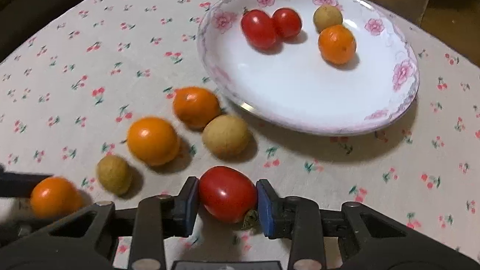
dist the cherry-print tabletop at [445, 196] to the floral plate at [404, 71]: 0.11 metres.
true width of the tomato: 0.03 metres.
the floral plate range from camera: 0.19 metres.
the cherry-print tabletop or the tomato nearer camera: The tomato.
